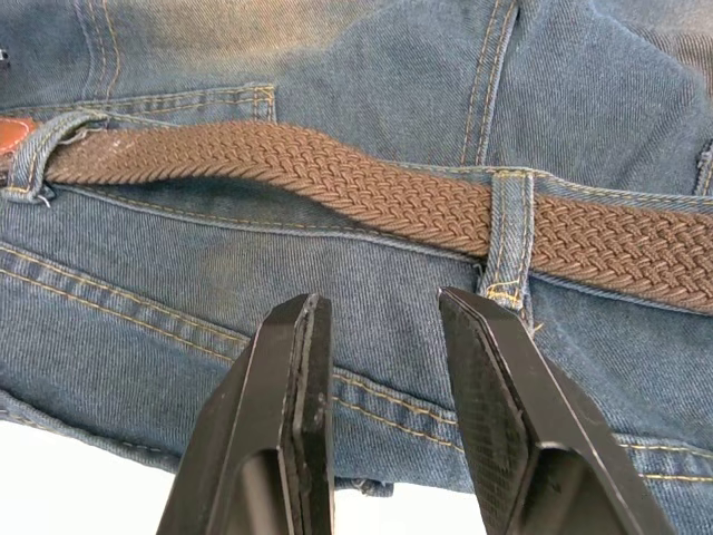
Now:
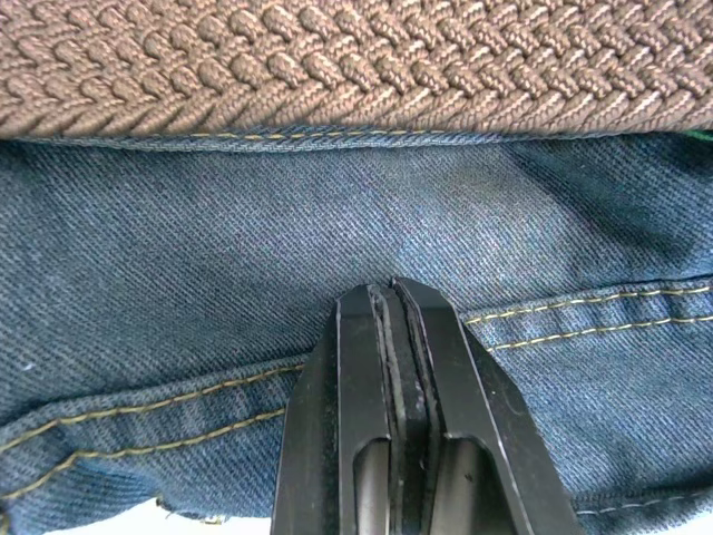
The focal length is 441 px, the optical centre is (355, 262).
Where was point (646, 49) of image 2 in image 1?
out of view
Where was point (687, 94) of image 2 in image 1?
out of view
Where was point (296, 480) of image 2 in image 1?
on the gripper
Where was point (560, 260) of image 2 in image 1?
out of view
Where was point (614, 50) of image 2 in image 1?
out of view
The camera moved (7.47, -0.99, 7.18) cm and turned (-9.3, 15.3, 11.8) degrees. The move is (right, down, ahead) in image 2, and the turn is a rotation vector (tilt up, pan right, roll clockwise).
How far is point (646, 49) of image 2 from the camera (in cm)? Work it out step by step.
In image 1: out of view, so can't triangulate
Depth: about 8.0 cm
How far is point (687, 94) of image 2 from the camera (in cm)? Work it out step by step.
In image 1: out of view, so can't triangulate
Depth: about 7.8 cm
